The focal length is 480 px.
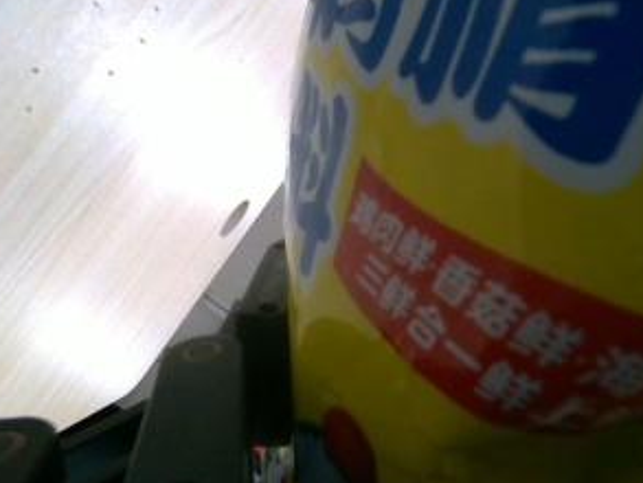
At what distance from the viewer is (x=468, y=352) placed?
0.175 ft

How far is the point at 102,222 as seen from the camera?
300mm

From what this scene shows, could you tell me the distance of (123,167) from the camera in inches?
11.11

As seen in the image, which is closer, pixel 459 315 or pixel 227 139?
pixel 459 315

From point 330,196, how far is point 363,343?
2.1cm

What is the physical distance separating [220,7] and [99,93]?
88mm

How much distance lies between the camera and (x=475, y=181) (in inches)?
1.93

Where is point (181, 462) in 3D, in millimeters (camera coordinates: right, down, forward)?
(-18, 28, 62)

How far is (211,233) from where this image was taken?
516mm

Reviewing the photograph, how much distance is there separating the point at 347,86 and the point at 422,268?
0.025 m

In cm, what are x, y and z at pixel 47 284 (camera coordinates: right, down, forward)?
(-16.0, 2.5, 29.0)

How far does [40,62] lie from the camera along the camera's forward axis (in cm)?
18.2

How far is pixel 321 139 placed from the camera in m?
0.067

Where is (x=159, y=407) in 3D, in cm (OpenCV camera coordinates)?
(-2.3, 2.4, 7.1)

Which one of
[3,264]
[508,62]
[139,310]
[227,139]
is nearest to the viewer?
[508,62]

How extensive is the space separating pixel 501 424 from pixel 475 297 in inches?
0.63

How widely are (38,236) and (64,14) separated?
118 mm

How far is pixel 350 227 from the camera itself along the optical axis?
2.46 inches

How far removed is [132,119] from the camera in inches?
10.20

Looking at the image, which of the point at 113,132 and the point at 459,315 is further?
the point at 113,132

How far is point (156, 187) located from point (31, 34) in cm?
17.0

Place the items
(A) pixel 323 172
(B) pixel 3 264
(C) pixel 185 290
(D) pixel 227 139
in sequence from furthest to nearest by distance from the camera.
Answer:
(C) pixel 185 290
(D) pixel 227 139
(B) pixel 3 264
(A) pixel 323 172

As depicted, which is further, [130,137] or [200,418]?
[130,137]
